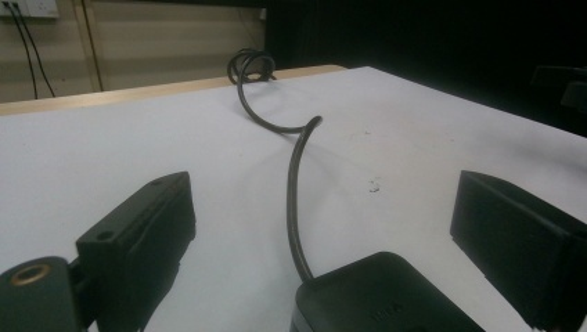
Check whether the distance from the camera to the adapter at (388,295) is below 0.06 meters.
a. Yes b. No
b.
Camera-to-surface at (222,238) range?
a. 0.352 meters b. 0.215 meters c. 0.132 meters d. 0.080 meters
b.
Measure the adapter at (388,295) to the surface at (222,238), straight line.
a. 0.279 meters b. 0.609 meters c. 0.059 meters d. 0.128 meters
d.
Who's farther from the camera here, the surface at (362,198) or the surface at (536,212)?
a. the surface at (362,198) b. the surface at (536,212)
a.
